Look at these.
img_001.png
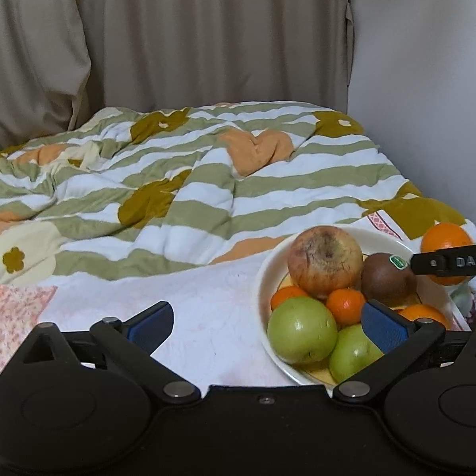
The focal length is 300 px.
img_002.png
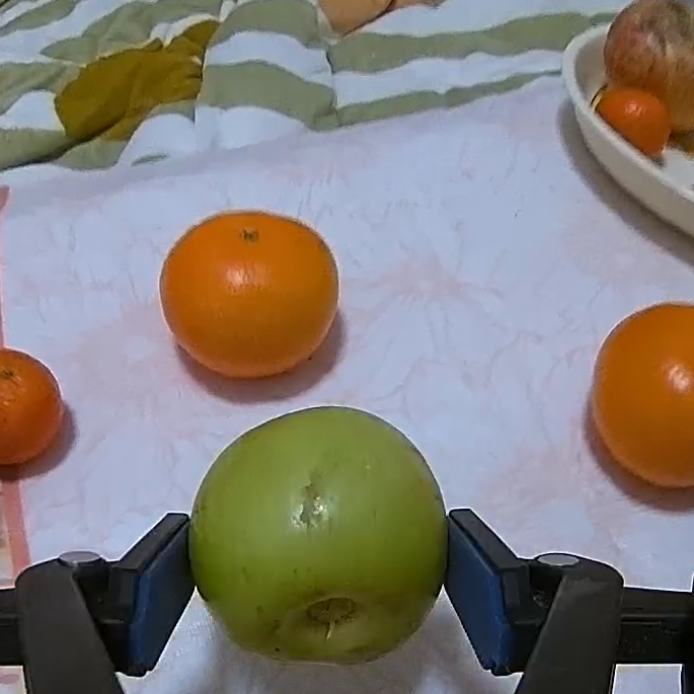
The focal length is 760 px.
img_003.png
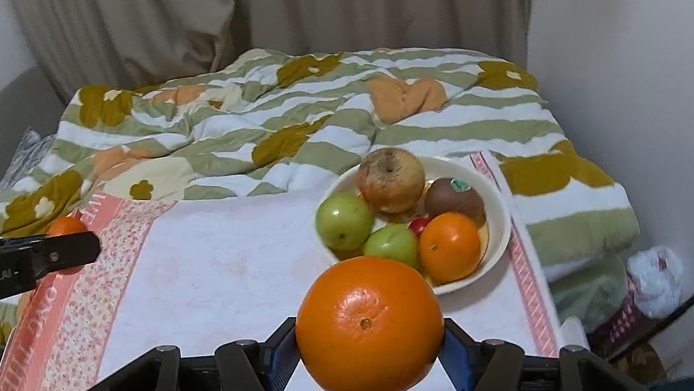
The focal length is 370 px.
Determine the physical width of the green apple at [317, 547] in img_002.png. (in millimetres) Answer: About 48 millimeters
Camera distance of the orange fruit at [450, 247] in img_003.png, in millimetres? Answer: About 302 millimeters
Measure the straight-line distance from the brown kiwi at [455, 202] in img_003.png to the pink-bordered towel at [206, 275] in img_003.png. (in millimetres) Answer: About 287 millimeters
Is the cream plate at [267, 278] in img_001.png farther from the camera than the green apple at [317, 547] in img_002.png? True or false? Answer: True
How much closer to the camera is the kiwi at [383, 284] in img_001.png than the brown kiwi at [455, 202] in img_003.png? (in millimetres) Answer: 94 millimeters
